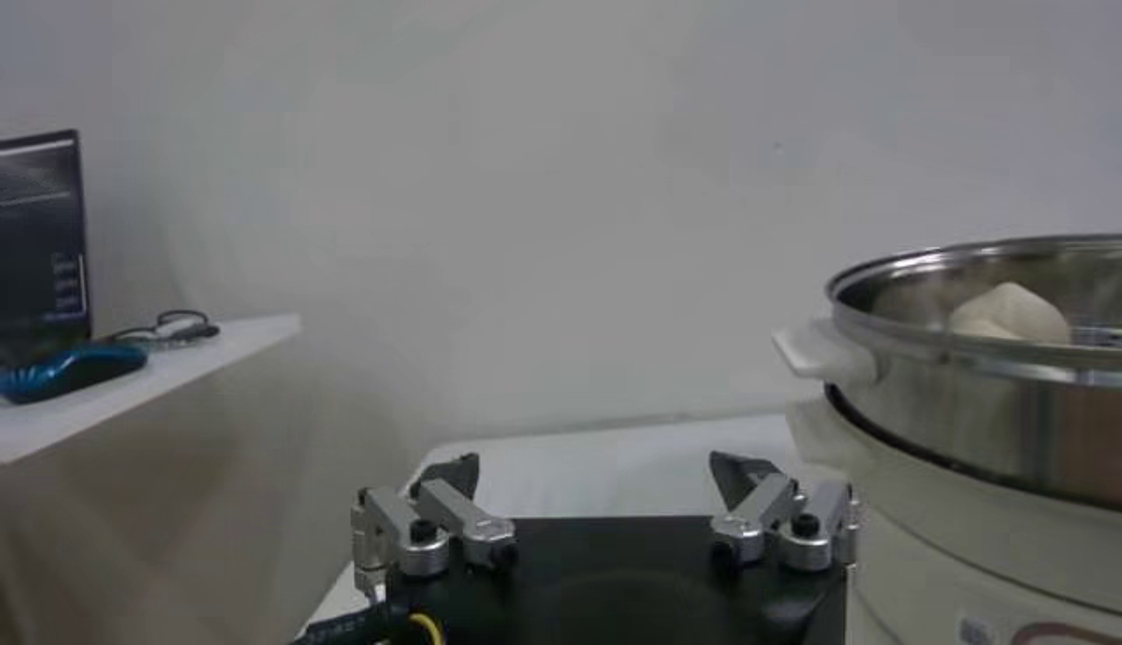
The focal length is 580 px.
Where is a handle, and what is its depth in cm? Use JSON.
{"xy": [824, 356], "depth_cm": 33.6}
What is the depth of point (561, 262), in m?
0.719
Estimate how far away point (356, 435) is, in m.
0.812
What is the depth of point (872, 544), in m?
0.354
